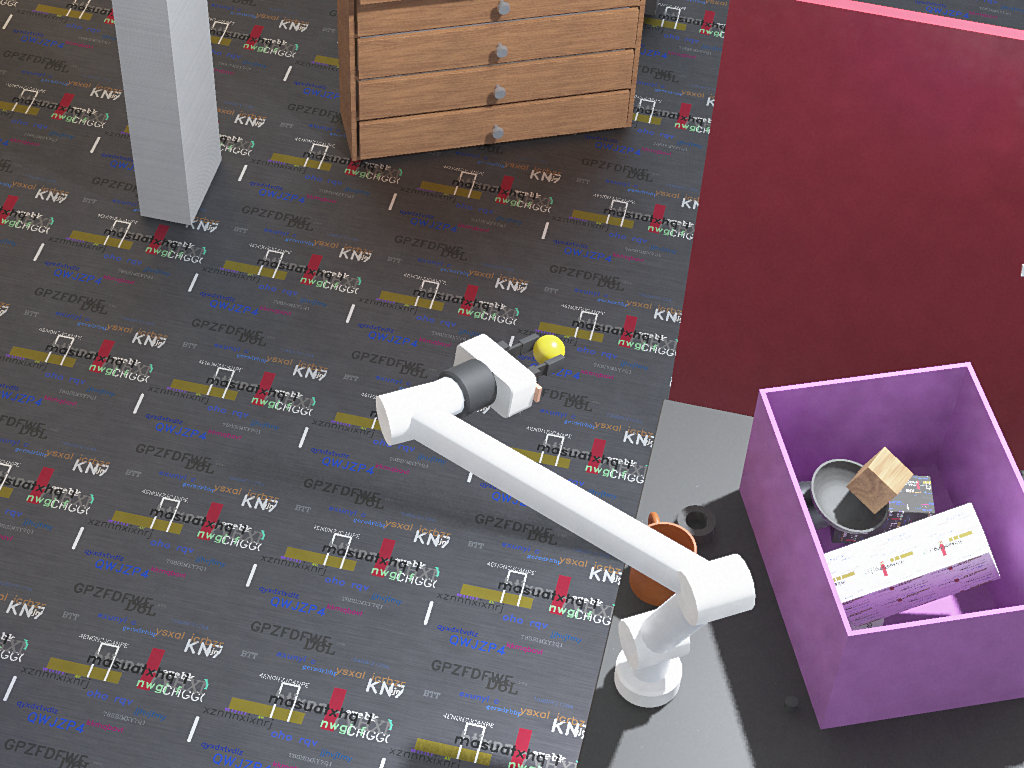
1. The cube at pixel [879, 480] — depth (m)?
It's about 2.70 m away.
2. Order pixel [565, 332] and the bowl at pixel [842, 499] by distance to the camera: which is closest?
The bowl at pixel [842, 499] is the nearer one.
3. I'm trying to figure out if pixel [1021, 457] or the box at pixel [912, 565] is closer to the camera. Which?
The box at pixel [912, 565] is the nearer one.
